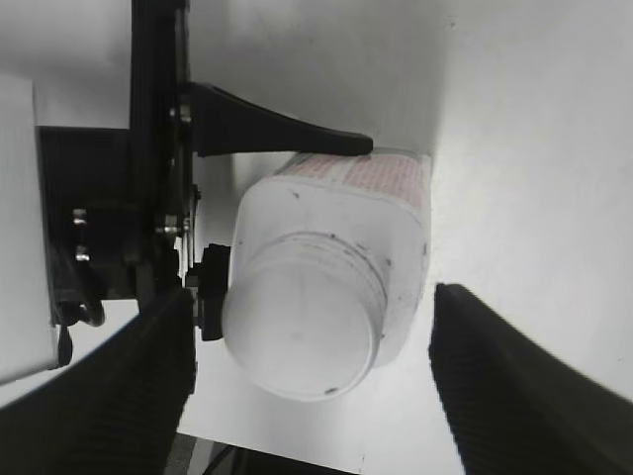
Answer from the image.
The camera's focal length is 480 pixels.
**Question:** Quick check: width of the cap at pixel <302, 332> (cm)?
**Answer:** Approximately 3.5 cm.

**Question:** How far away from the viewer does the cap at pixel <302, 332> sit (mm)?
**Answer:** Maybe 106 mm.

